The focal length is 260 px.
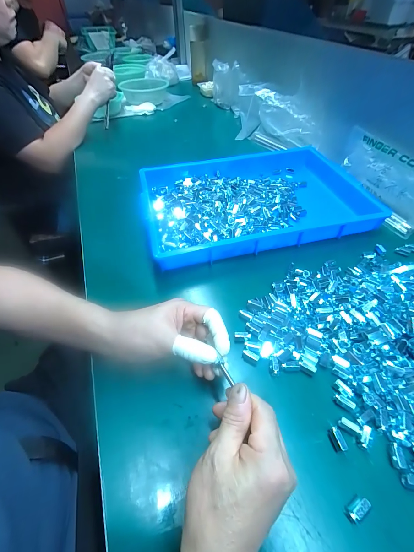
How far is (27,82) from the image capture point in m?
0.825

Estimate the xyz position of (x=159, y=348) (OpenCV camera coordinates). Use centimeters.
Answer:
(-5.1, 7.8, 27.3)

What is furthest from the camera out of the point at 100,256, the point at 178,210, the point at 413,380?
the point at 100,256

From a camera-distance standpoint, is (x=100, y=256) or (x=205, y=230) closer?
(x=205, y=230)

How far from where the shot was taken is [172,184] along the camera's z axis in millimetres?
601

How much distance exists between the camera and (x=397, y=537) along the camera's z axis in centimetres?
22.4

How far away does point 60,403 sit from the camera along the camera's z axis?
43.8 centimetres

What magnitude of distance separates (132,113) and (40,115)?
301mm

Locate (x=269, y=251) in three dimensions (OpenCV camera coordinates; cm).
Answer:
(11.3, -4.5, 45.9)

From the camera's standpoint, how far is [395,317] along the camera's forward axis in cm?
31.2

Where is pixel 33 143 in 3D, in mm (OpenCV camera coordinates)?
(-462, -353, 680)

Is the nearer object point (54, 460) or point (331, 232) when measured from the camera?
point (54, 460)

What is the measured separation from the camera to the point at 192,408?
0.293 meters

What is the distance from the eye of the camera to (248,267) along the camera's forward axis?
0.434 m

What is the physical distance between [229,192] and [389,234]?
0.316 metres

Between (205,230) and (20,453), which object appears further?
(205,230)

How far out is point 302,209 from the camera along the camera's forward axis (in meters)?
0.516

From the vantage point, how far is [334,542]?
0.221m

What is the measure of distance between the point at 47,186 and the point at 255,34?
821mm

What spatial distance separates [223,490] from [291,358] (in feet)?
0.558

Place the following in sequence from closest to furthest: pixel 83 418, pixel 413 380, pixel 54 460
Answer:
pixel 413 380 < pixel 54 460 < pixel 83 418

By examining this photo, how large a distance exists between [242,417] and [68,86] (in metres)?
1.215

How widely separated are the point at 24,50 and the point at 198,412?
1.445 meters
